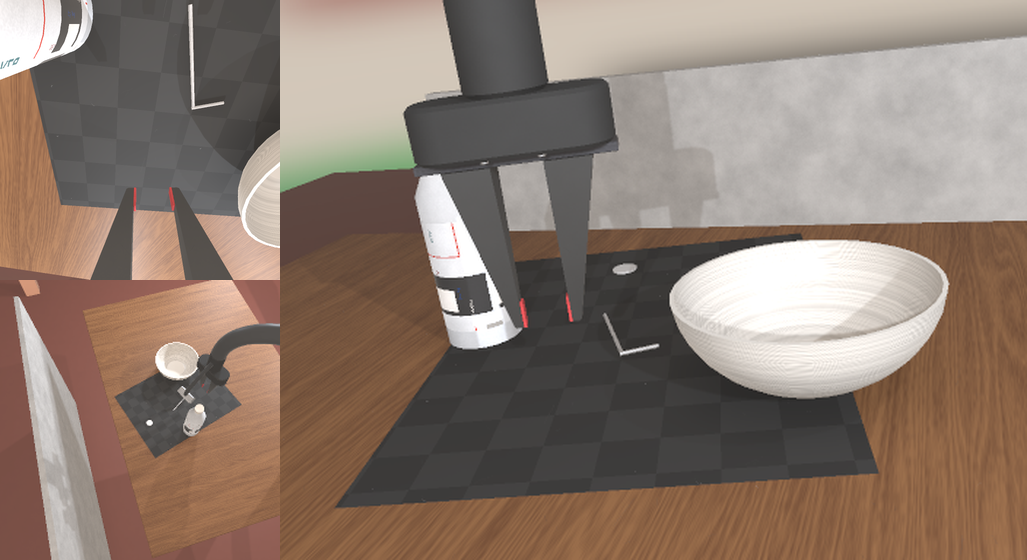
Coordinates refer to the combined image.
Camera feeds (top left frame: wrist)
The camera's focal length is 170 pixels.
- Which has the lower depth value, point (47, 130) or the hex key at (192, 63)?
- the hex key at (192, 63)
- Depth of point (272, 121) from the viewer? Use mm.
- ~177 mm
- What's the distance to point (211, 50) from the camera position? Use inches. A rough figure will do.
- ~6 in
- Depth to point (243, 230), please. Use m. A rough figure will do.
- ~0.29 m
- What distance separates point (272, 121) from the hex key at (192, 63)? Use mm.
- ~106 mm
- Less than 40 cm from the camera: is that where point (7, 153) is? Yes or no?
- yes
